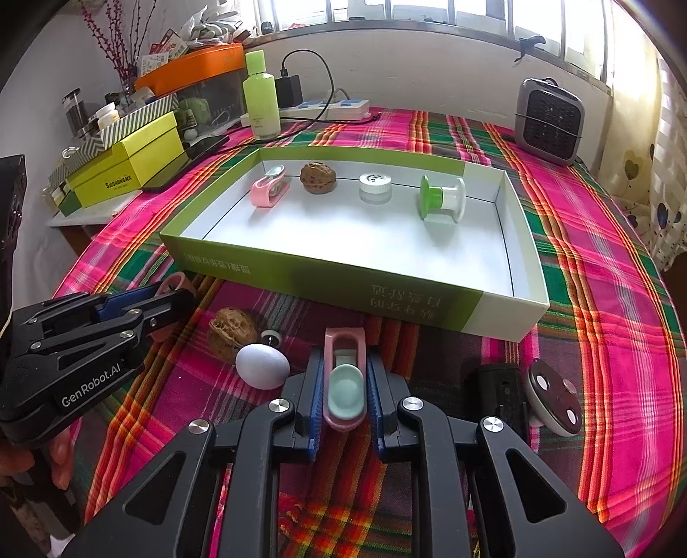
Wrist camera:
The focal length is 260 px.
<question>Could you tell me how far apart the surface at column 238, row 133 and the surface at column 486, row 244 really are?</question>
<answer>Around 48.0 centimetres</answer>
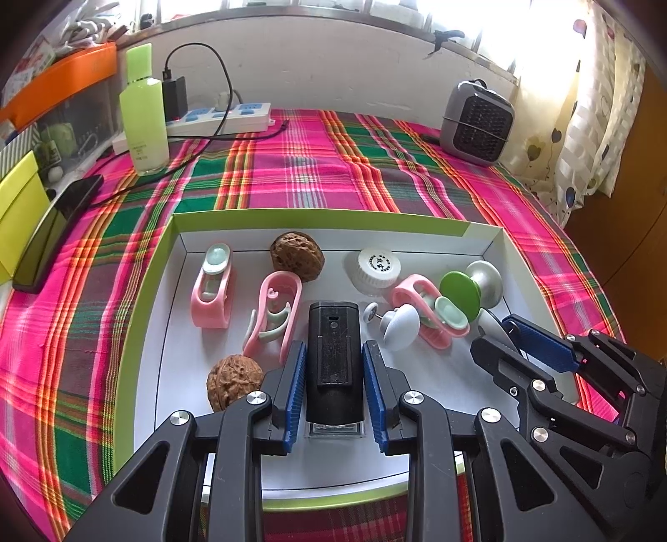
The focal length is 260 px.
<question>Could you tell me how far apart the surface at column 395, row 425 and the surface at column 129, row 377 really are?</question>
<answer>Around 10.8 centimetres</answer>
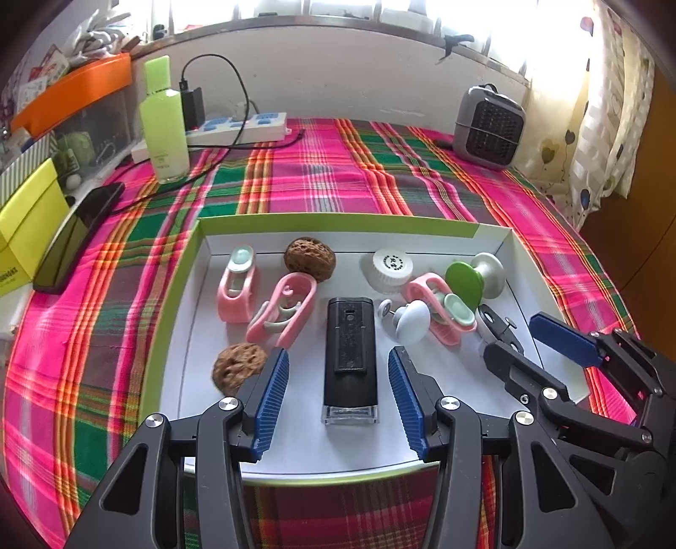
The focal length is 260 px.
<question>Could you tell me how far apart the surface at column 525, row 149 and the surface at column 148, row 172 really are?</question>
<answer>Around 82.5 centimetres</answer>
